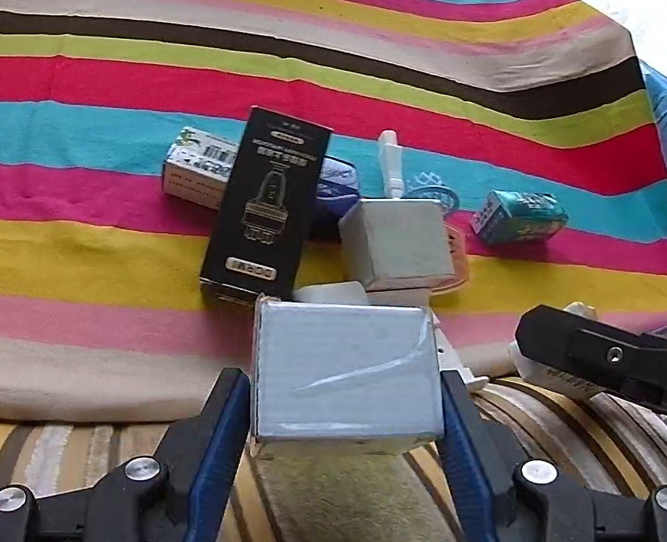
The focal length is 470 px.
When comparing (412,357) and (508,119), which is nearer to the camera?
(412,357)

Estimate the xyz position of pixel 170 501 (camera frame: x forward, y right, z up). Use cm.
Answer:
(7.1, -2.8, -4.0)

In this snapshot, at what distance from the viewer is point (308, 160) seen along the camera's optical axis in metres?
0.200

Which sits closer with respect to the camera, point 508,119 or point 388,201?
point 388,201

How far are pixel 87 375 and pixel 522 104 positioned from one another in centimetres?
51.2

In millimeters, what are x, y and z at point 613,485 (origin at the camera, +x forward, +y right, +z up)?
(148, 110, -86)

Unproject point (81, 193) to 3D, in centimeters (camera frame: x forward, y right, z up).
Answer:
(22.5, -13.6, 4.1)

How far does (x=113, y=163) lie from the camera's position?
24.5cm

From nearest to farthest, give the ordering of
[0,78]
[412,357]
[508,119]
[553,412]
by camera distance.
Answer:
[412,357] → [553,412] → [0,78] → [508,119]

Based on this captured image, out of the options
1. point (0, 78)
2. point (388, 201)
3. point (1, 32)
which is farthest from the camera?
point (1, 32)

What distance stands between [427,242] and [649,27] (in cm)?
90.4

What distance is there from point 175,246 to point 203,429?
0.501 feet

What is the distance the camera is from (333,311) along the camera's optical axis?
110mm

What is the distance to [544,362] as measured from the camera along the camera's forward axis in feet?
0.454

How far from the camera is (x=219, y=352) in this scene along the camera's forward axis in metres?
0.199

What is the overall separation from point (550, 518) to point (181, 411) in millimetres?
145

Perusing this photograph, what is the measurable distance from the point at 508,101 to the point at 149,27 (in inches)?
15.45

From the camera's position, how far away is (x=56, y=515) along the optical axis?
0.216ft

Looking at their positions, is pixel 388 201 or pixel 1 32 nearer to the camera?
pixel 388 201

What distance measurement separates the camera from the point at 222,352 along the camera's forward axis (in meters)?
0.200

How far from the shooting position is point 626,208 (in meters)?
0.432

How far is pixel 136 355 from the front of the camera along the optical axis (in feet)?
0.603

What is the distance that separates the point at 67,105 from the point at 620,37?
587 mm
